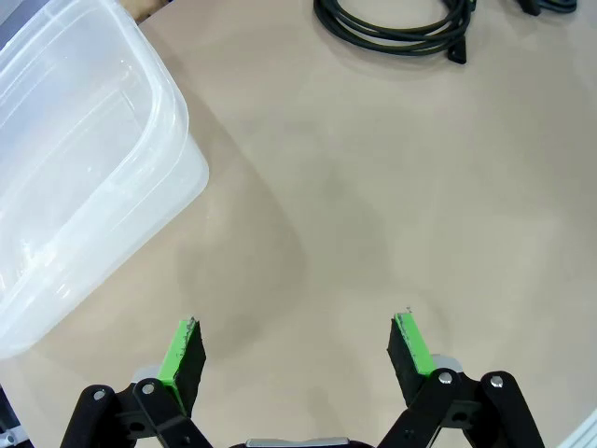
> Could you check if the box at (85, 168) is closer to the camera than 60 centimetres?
yes
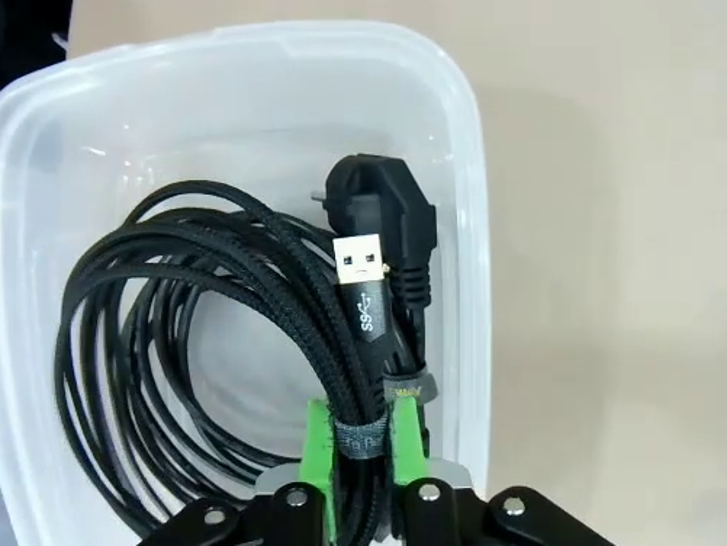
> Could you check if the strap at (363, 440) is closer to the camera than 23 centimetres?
yes
